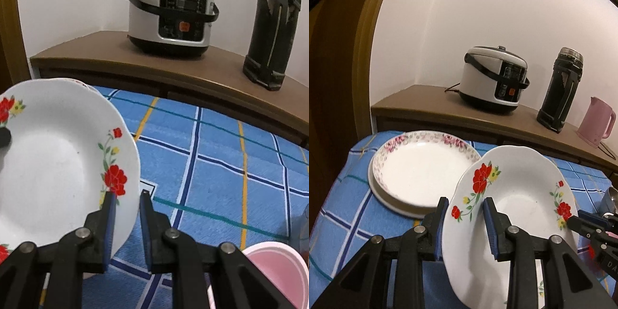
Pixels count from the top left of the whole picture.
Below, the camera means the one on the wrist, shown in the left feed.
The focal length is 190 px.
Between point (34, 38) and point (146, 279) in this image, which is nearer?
point (146, 279)

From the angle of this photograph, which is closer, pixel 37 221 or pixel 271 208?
pixel 37 221

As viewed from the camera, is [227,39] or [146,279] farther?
[227,39]

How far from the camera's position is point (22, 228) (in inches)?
4.69

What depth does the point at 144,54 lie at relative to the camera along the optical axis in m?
0.386

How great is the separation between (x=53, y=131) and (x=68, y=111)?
2.4 centimetres

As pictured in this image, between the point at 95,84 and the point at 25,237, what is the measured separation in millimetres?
357

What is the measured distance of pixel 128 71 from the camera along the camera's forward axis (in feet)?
1.125

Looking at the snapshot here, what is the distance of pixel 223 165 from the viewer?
0.237 meters

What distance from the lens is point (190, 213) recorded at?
0.609 feet

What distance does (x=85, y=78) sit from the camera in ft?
1.246

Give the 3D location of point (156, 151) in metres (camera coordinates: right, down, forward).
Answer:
(0.003, -0.004, 0.240)

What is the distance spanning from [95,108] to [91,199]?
7.4cm

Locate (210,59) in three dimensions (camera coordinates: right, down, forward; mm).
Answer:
(160, -252, 432)

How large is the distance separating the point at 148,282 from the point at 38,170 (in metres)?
0.140

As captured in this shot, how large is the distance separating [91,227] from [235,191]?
18.7 cm

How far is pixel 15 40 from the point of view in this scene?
0.940 ft

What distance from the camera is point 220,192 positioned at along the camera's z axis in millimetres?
208

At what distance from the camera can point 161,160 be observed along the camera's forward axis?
230 millimetres

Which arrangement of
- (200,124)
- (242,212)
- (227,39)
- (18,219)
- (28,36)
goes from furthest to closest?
(227,39) → (28,36) → (200,124) → (242,212) → (18,219)

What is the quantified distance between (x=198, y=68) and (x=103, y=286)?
15.91 inches

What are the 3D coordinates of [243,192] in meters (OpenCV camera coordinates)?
(0.115, 0.048, 0.212)

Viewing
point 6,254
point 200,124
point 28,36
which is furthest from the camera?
point 28,36
